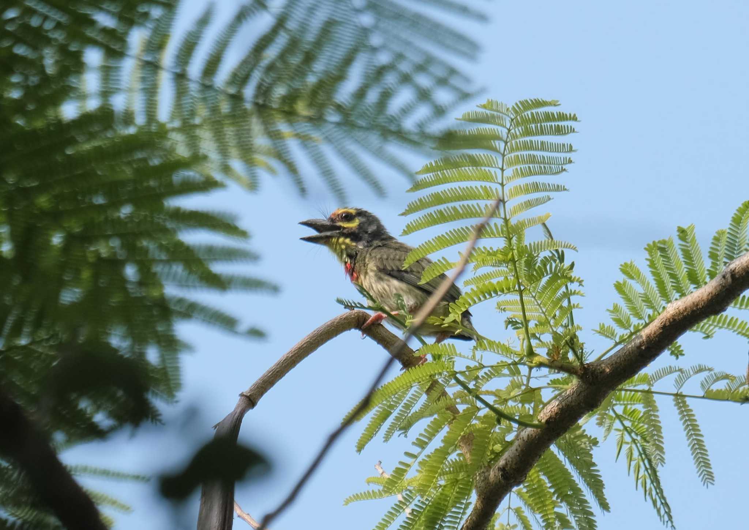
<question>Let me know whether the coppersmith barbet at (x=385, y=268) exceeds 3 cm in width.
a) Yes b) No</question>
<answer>a</answer>
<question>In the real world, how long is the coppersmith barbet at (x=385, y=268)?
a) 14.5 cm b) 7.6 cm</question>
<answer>a</answer>
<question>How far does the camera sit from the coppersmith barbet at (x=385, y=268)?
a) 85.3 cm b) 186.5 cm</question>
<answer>a</answer>
